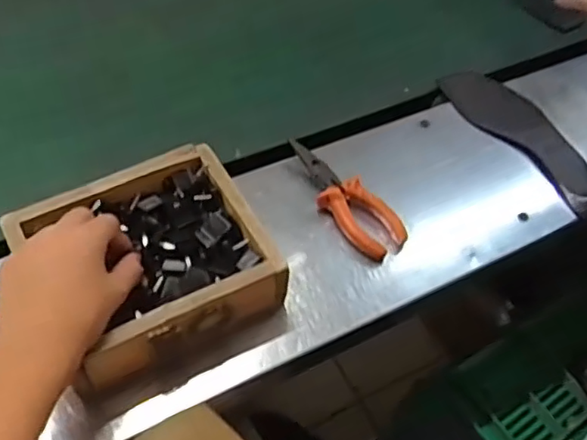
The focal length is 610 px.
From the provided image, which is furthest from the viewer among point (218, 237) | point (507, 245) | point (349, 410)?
point (349, 410)

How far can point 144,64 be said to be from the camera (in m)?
0.754

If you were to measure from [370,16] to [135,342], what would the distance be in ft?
2.030

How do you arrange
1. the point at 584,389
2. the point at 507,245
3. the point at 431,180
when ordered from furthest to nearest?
1. the point at 584,389
2. the point at 431,180
3. the point at 507,245

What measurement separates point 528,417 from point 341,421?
68.2 centimetres

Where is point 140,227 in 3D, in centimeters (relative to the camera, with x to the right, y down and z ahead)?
(-12.9, 0.6, 51.0)

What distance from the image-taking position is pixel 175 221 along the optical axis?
0.519 meters

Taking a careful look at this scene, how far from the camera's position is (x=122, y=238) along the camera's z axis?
0.481 m

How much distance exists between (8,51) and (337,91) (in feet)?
1.343

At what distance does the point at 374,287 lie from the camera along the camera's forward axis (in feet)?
1.774

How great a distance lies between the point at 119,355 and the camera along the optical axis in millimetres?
423

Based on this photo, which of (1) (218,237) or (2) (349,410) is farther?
(2) (349,410)

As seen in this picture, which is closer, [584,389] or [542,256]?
[584,389]

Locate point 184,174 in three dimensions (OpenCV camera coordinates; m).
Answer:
(-0.095, -0.040, 0.531)

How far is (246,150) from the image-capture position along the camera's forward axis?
740mm

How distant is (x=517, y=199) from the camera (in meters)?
0.617

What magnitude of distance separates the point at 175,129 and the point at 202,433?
42.7cm

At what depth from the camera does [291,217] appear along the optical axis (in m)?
0.587

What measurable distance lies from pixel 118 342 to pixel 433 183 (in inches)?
14.67

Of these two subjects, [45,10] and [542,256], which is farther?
[542,256]

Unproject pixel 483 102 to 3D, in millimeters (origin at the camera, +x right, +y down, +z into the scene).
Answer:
(231, -142, 737)

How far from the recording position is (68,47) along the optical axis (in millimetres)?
743

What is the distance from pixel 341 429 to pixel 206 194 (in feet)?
3.189
